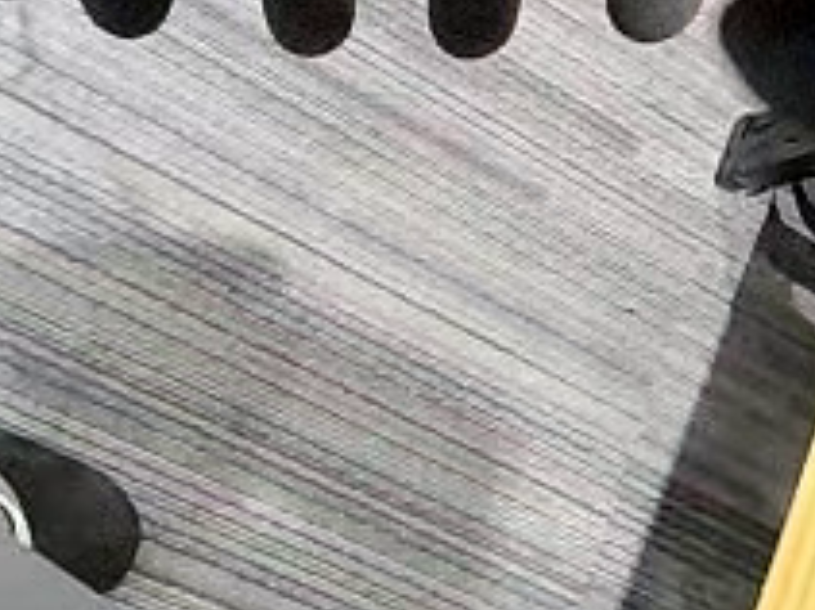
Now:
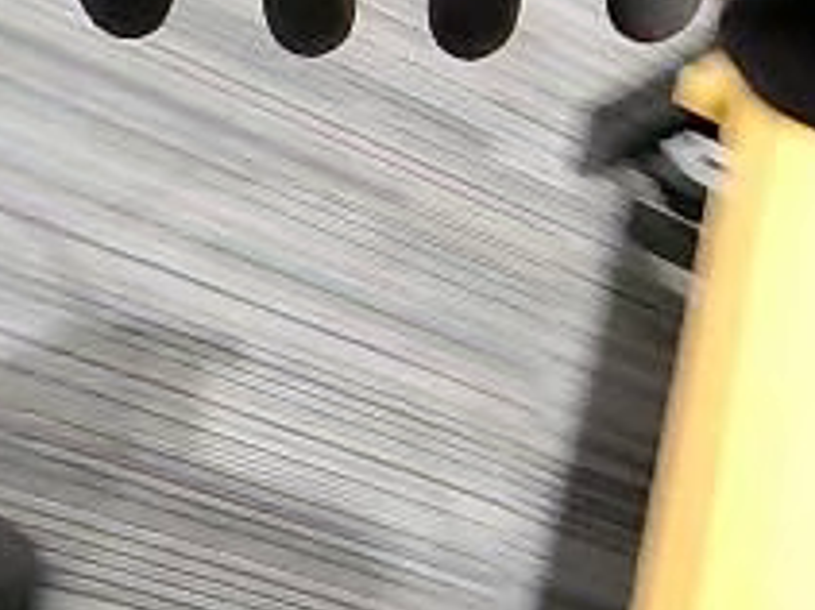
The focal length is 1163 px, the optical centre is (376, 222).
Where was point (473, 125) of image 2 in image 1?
[615, 124]
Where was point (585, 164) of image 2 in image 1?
[724, 177]
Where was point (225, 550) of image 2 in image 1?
[326, 526]
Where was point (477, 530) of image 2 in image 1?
[576, 543]
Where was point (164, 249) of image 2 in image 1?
[296, 220]
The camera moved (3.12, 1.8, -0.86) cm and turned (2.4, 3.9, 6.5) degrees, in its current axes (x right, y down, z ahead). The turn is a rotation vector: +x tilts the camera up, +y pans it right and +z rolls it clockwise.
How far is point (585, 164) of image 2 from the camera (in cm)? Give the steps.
In image 1: (724, 177)
Lens distortion: small
Without the rotation = (724, 177) rotated by (-2.4, -3.9, -6.5) degrees = (635, 192)
Disparity in x = 635 - 585 = 50 px
Pixels from centre = 635 - 376 = 259 px
Depth = (focal length * move right - pixels from centre * move ahead) / disparity = (1163 * 3.12 - 259 * (-0.86)) / 50 = (3628.56 - (-222.74)) / 50 = 3851.3 / 50 = 77.0 cm
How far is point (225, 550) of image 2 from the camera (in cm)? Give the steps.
In image 1: (326, 526)
Lens distortion: small
Without the rotation = (326, 526) rotated by (-2.4, -3.9, -6.5) degrees = (284, 588)
Disparity in x = 284 - 225 = 59 px
Pixels from centre = 284 - 376 = -92 px
Depth = (focal length * move right - pixels from centre * move ahead) / disparity = (1163 * 3.12 - (-92) * (-0.86)) / 59 = (3628.56 - 79.12) / 59 = 3549.44 / 59 = 60.2 cm
